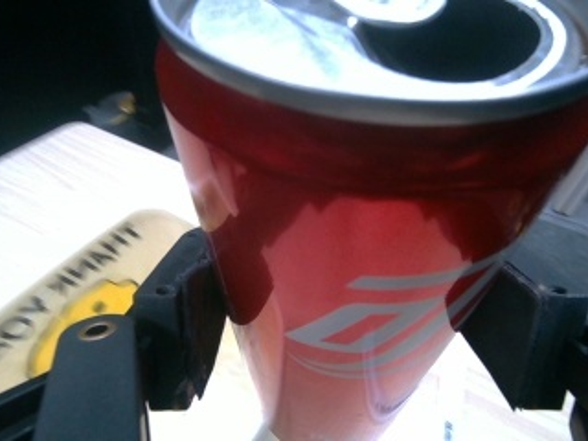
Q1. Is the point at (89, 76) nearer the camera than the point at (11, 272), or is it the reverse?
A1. the point at (11, 272)

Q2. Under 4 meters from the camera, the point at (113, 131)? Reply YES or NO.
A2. YES

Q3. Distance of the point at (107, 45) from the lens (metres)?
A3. 1.49 meters

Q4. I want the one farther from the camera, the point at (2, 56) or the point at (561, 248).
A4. the point at (561, 248)

